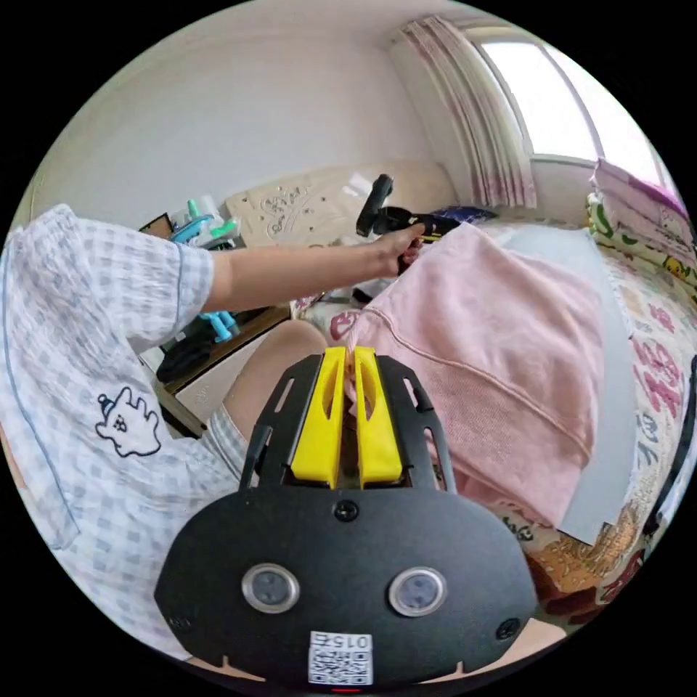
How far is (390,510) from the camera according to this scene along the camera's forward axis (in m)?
0.044

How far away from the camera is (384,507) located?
4.5 cm

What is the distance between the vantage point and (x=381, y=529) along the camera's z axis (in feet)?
0.132

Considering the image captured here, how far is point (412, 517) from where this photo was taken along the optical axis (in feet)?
0.138

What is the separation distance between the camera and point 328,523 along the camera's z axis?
0.042 m

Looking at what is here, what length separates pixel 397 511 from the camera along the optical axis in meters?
0.044

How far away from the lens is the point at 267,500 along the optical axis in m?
0.046

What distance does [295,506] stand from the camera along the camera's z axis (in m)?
0.045
